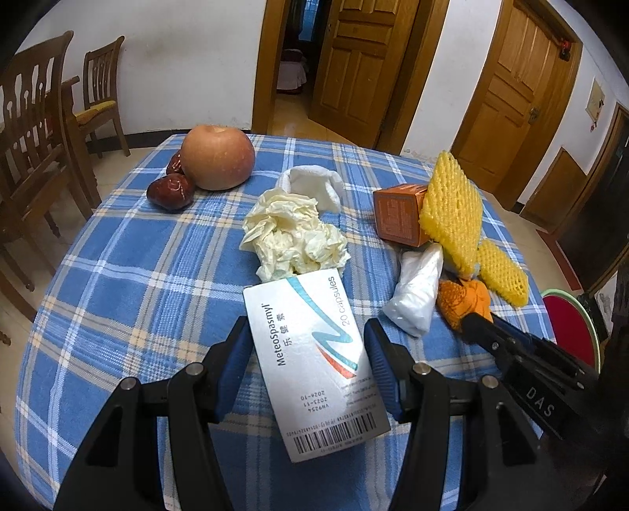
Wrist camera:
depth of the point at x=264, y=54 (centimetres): 95.8
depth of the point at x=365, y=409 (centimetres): 9.1
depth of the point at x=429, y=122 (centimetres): 123.5
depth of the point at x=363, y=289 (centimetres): 17.8
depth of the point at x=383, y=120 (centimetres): 145.6
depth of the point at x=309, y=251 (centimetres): 13.7
